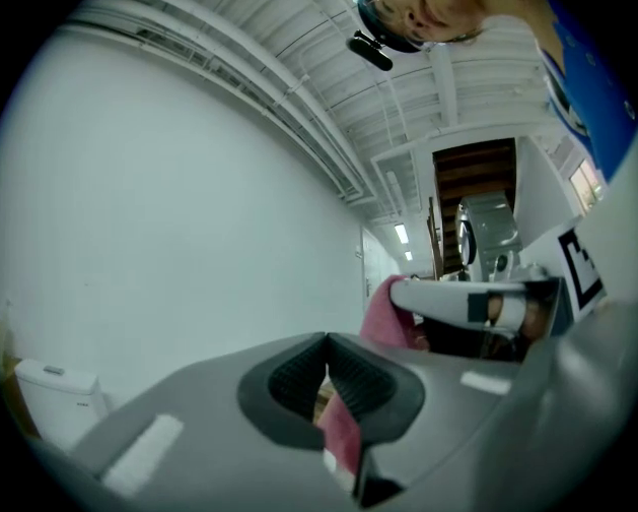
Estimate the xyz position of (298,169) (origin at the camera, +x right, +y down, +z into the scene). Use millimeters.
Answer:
(-224, -942, 1526)

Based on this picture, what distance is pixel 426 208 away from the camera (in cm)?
261.7

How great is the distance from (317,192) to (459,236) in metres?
1.851

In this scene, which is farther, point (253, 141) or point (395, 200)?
point (395, 200)

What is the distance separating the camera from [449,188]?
1690 mm

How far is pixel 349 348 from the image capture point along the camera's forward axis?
8.3cm

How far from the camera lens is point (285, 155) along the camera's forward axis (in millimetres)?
1383

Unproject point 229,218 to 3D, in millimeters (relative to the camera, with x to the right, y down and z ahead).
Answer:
(-566, -234, 882)

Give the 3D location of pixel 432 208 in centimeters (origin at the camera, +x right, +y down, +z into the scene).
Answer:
(211.3, -88.4, 238.7)

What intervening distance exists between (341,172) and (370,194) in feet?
2.009

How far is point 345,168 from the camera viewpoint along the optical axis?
167.2 centimetres

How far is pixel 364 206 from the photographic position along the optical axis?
2851 mm

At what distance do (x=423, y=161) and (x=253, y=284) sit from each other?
7.942 feet

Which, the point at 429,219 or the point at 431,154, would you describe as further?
the point at 429,219

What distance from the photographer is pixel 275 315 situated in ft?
3.445

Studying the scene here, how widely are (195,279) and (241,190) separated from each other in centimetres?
66.3

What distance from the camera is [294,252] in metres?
1.320

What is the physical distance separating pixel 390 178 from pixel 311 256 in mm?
1558

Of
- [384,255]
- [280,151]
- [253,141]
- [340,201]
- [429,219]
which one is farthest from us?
[384,255]

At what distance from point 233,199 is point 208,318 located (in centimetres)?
74.5

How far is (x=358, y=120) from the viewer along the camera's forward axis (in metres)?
1.335

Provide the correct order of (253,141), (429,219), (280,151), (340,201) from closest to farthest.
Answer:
1. (253,141)
2. (280,151)
3. (340,201)
4. (429,219)
